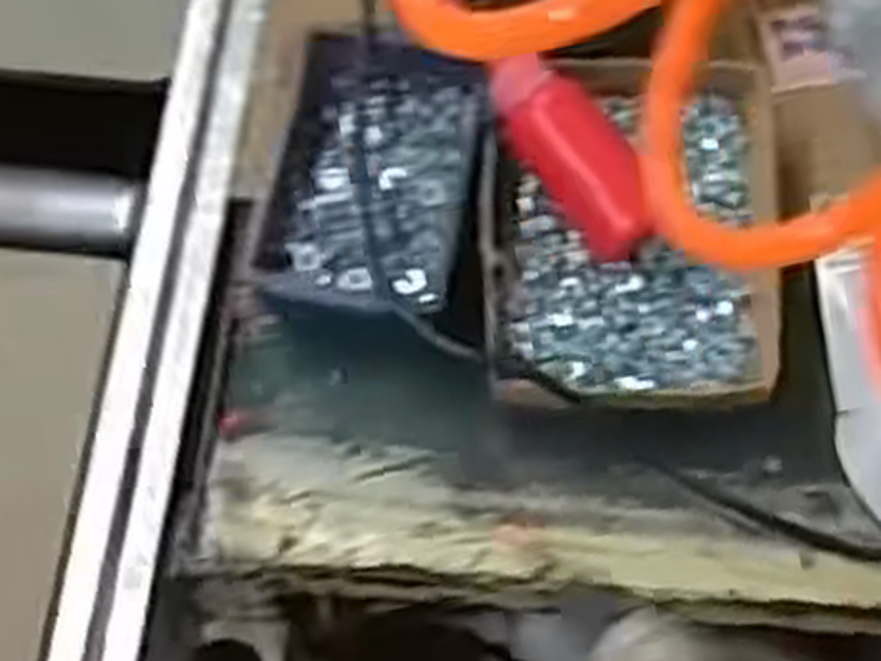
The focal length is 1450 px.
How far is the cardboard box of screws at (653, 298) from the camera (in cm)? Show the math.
Edges: (628, 60), (628, 409)
Actual span ~ 16.9 cm
Apparent span = 409 - 60 = 349 px
Depth = focal length * actual span / apparent span = 1450 * 16.9 / 349 = 70.2 cm
